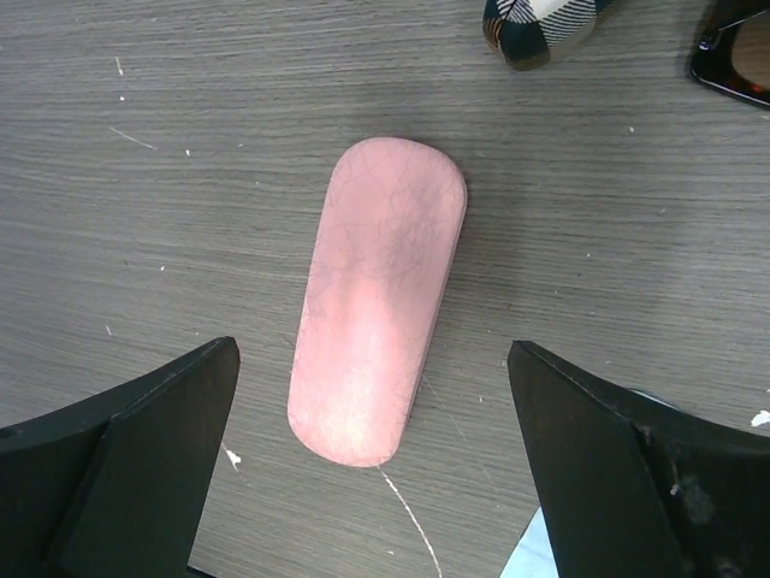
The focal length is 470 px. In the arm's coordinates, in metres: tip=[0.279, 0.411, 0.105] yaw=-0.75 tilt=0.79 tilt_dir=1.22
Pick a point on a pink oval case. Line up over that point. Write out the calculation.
Pink oval case: pixel (394, 207)
Going straight down, the gripper lands at: (424, 315)
Gap right in the image ~ -0.012 m
Gap up in the image ~ 0.045 m
Image right, in the arm's axes = (cos(yaw), sin(yaw)) = (cos(-0.75), sin(-0.75)) = (0.732, -0.682)
Image up, in the arm's axes = (-sin(yaw), cos(yaw)) = (0.682, 0.732)
Move = gap right * image right + gap up * image up = -0.012 * (0.732, -0.682) + 0.045 * (0.682, 0.732) = (0.022, 0.041) m
New position = tip + move = (0.279, 0.411) + (0.022, 0.041) = (0.301, 0.452) m
Length of the move = sqrt(0.022**2 + 0.041**2) = 0.047 m
Lined up to begin with (within 0.02 m)? 0.047 >= 0.02, so no
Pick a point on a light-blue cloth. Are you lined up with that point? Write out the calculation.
Light-blue cloth: pixel (531, 560)
Going straight down, the gripper lands at: (424, 315)
Gap right in the image ~ 0.048 m
Gap up in the image ~ -0.133 m
Image right, in the arm's axes = (cos(yaw), sin(yaw)) = (cos(-0.75), sin(-0.75)) = (0.732, -0.682)
Image up, in the arm's axes = (-sin(yaw), cos(yaw)) = (0.682, 0.732)
Move = gap right * image right + gap up * image up = 0.048 * (0.732, -0.682) + (-0.133) * (0.682, 0.732) = (-0.056, -0.130) m
New position = tip + move = (0.279, 0.411) + (-0.056, -0.130) = (0.223, 0.281) m
Length of the move = sqrt((-0.056)**2 + (-0.130)**2) = 0.142 m
Lined up (within 0.02 m)? 0.142 >= 0.02, so no
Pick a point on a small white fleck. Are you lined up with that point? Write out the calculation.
Small white fleck: pixel (763, 418)
Going straight down, the gripper lands at: (424, 315)
Gap right in the image ~ 0.136 m
Gap up in the image ~ -0.042 m
Image right, in the arm's axes = (cos(yaw), sin(yaw)) = (cos(-0.75), sin(-0.75)) = (0.732, -0.682)
Image up, in the arm's axes = (-sin(yaw), cos(yaw)) = (0.682, 0.732)
Move = gap right * image right + gap up * image up = 0.136 * (0.732, -0.682) + (-0.042) * (0.682, 0.732) = (0.071, -0.123) m
New position = tip + move = (0.279, 0.411) + (0.071, -0.123) = (0.350, 0.288) m
Length of the move = sqrt(0.071**2 + (-0.123)**2) = 0.142 m
Lined up (within 0.02 m)? 0.142 >= 0.02, so no
